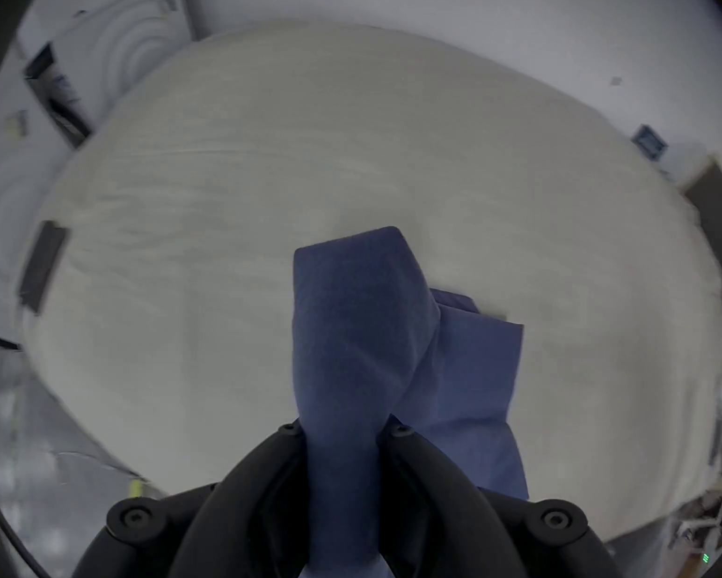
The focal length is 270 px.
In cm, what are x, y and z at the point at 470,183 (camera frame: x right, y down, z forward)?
(13.4, -12.9, 29.3)

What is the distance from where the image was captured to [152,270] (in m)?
0.229

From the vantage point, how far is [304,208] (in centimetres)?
26.2

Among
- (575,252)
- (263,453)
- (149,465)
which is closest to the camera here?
(263,453)

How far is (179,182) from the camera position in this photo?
0.887ft

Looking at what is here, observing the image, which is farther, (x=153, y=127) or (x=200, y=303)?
(x=153, y=127)

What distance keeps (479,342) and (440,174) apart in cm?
20.0

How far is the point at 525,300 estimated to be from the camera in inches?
9.62

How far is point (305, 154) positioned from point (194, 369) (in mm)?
266

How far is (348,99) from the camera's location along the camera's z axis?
343 millimetres

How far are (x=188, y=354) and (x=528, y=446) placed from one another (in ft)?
1.090

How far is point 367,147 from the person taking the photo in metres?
0.302

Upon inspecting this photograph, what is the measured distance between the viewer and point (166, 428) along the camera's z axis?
0.585 ft

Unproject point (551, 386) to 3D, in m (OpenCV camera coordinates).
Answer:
(0.196, 0.097, 0.214)

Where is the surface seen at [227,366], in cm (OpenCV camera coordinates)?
(-11.6, 6.7, 20.4)

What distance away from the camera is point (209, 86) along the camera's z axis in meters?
0.362

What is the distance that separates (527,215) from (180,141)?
19.49 inches

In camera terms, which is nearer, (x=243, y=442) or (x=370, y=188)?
(x=243, y=442)

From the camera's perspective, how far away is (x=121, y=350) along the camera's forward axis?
7.76 inches

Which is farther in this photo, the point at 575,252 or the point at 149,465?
the point at 575,252

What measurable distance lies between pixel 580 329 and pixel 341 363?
0.296 m

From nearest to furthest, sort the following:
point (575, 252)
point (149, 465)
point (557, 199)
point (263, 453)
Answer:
1. point (263, 453)
2. point (149, 465)
3. point (575, 252)
4. point (557, 199)

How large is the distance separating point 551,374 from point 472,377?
104mm
